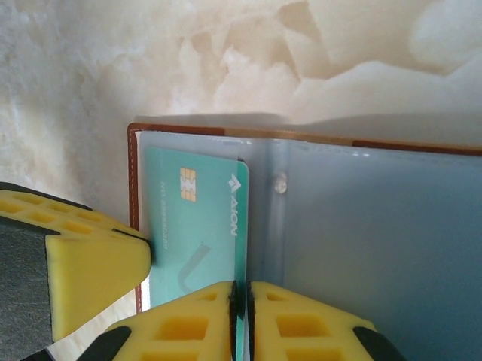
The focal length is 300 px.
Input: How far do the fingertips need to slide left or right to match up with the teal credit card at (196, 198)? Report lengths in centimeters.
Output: 1.7 cm to the left.
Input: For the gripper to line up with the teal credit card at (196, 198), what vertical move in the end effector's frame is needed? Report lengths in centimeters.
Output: 2.0 cm up.
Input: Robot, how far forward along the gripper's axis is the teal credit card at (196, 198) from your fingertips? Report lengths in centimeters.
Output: 2.7 cm.
